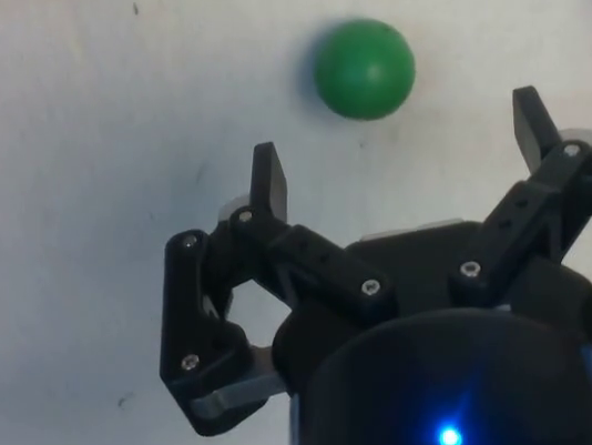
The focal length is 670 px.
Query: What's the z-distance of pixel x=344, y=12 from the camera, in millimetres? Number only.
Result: 299
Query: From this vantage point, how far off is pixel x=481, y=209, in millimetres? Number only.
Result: 375
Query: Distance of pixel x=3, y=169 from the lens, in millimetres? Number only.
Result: 326
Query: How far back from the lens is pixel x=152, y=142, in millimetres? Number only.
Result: 326
